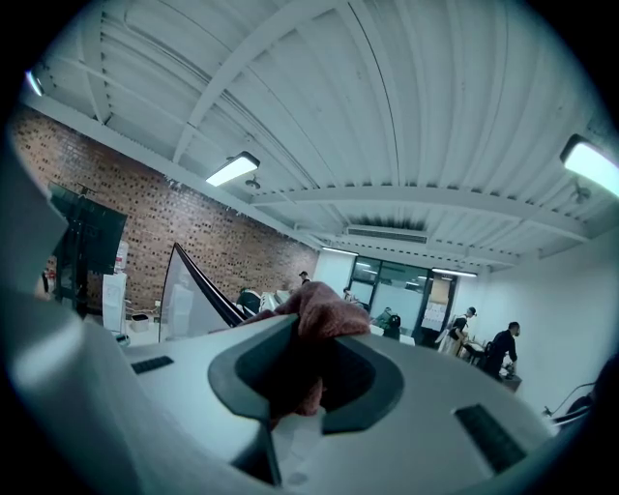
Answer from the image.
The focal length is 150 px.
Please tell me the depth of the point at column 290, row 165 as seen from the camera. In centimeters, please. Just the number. 164.9
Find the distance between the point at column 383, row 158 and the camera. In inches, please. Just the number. 44.2
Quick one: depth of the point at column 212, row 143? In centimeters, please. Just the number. 111.6
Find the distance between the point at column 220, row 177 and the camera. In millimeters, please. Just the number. 1468
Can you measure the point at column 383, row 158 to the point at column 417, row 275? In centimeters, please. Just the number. 419.8
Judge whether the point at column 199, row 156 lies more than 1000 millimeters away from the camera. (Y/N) Y
